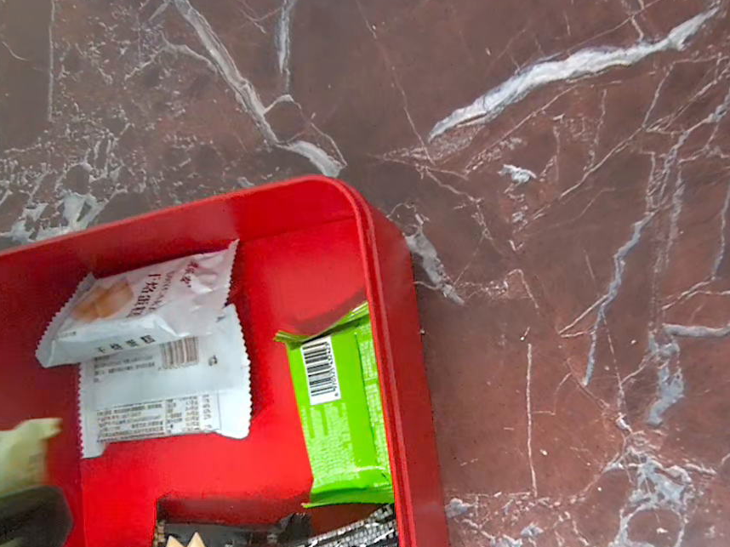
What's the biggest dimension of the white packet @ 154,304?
~9.0cm
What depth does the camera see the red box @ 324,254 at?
~27.2cm
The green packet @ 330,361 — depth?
~25.2cm
